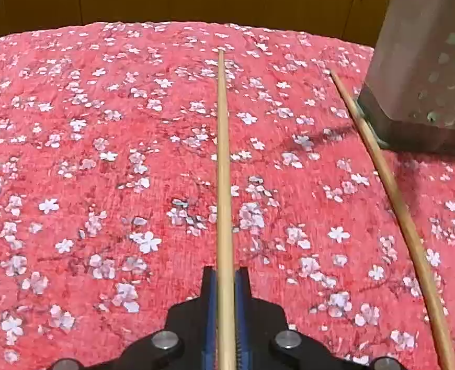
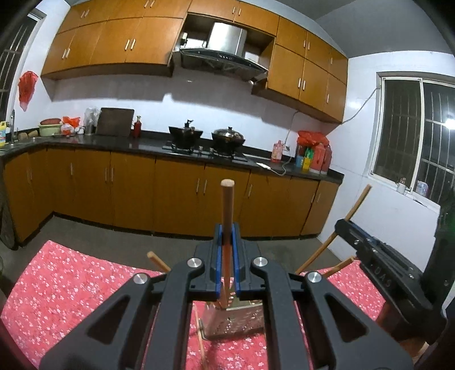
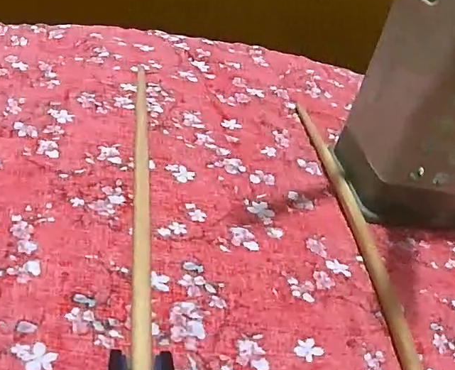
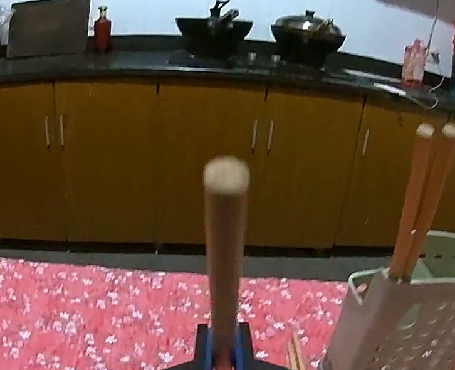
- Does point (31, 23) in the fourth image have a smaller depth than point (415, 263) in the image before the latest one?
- No.
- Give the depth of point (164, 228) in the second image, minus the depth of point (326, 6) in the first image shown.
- 265 mm.
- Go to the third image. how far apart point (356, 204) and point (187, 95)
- 112 mm.
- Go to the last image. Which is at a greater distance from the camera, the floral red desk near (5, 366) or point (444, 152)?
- The floral red desk near (5, 366).
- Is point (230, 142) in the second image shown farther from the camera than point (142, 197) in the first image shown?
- Yes.
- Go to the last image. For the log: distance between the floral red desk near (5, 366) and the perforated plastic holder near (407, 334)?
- 342 mm.
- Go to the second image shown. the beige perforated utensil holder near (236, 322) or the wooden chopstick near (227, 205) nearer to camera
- The wooden chopstick.
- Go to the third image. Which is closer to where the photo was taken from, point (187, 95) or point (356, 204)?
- Point (356, 204).
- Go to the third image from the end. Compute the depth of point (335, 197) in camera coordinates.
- 1775 mm.
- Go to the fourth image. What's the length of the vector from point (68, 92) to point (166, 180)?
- 488 mm.
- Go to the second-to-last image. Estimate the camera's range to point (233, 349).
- 134 mm.
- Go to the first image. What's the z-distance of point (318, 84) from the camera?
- 240 mm.
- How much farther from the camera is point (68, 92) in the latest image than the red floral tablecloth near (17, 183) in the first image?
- 1105 mm.
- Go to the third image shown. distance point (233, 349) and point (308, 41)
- 1401 mm.
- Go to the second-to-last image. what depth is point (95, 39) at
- 281 mm.
